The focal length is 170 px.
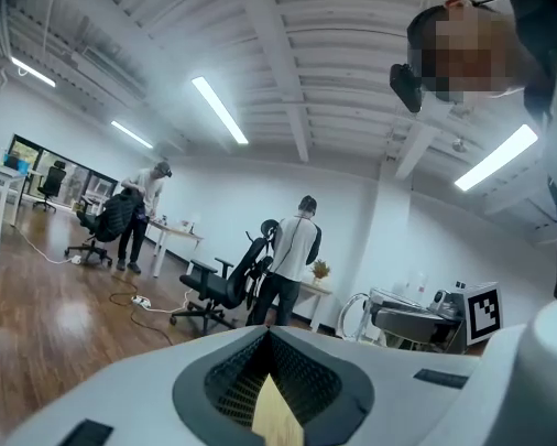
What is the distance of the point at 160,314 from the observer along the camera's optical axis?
4.092ft

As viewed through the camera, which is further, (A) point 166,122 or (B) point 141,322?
(A) point 166,122

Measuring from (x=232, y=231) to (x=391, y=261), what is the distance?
2708 millimetres

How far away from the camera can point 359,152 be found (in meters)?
2.598

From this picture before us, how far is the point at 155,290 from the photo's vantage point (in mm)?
1651

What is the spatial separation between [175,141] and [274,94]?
3077 mm

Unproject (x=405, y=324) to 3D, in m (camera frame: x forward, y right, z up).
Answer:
(0.152, 0.155, -0.118)

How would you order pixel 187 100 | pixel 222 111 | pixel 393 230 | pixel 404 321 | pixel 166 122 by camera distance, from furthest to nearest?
pixel 166 122 > pixel 187 100 > pixel 393 230 > pixel 222 111 > pixel 404 321

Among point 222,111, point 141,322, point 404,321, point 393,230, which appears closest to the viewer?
point 404,321

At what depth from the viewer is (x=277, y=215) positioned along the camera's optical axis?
2915 mm

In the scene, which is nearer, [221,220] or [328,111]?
[328,111]

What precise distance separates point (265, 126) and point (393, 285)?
10.729 ft

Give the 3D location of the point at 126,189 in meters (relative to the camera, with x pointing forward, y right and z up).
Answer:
(1.494, -1.736, 0.419)

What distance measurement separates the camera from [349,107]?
1.476 metres

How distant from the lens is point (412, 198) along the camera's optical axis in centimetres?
229.6

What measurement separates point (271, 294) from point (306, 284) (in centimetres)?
39.0

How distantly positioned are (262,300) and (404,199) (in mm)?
2462

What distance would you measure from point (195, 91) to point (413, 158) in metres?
3.385

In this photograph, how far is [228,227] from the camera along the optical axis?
3.157 m

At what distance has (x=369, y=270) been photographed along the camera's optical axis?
7.059 ft

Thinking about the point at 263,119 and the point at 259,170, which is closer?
the point at 263,119

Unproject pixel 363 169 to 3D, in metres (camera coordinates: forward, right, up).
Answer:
(2.607, 1.426, 0.920)

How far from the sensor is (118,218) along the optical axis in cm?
142.3
